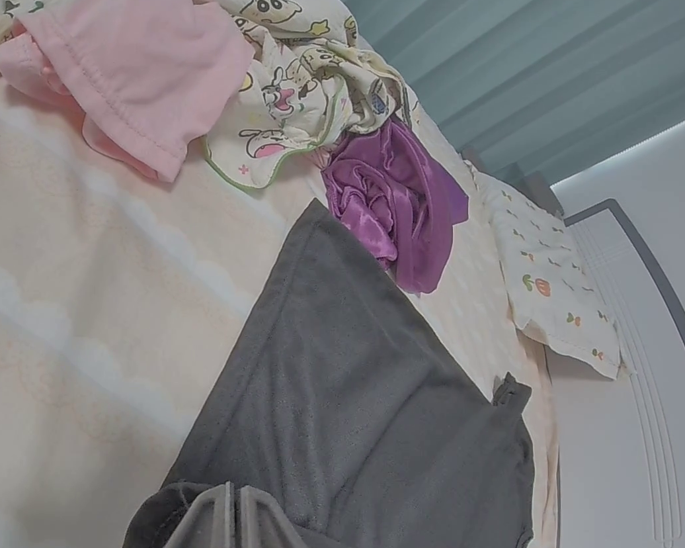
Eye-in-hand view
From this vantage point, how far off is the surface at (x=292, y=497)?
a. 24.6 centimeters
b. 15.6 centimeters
b
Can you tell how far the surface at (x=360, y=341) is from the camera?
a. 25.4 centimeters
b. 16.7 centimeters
a
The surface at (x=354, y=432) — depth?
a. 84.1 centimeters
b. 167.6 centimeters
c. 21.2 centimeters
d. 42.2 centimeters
c
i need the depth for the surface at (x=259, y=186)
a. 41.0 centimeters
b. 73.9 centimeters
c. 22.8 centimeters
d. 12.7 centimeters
c
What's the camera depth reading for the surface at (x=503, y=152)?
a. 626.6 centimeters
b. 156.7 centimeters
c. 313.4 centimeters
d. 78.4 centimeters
b
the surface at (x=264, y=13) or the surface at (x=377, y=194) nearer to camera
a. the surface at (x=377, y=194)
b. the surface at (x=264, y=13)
b
